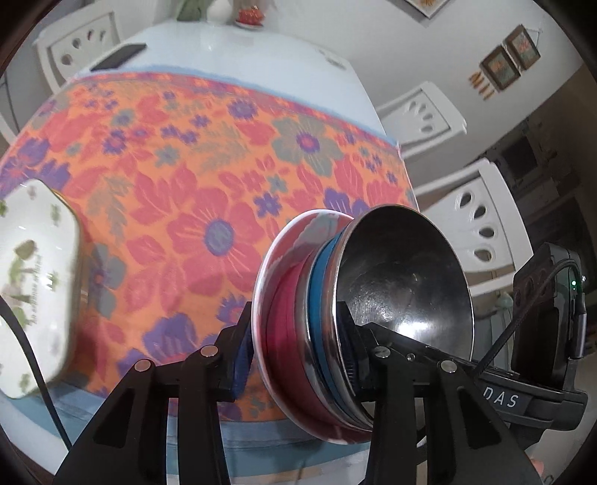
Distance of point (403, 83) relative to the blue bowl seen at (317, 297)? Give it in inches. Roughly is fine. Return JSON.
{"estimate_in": 47}
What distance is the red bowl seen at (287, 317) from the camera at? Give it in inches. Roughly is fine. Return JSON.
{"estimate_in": 4}
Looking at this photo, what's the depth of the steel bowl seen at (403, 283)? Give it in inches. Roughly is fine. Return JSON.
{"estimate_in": 6}
